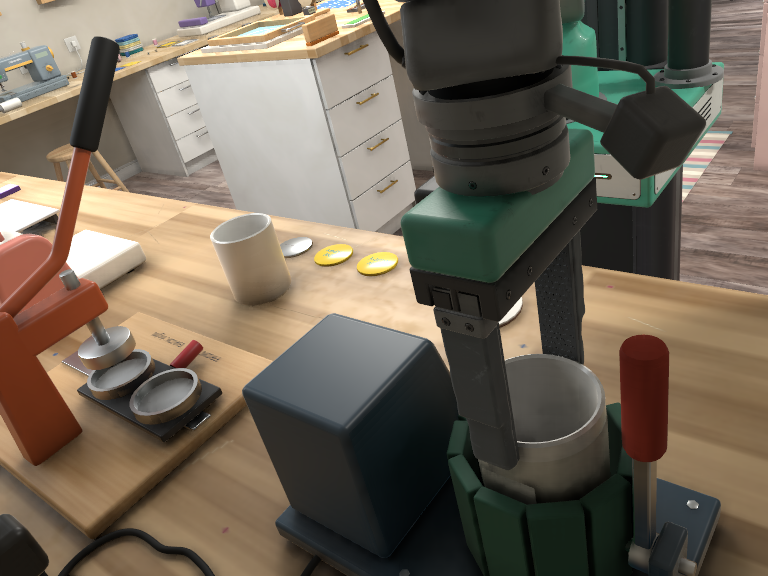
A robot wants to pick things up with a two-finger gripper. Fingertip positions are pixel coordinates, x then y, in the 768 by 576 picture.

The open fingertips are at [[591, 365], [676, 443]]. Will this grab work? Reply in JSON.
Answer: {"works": true}

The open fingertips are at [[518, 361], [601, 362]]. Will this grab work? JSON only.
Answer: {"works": false, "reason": "misses"}

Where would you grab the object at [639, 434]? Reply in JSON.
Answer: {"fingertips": [[597, 392], [693, 398]]}

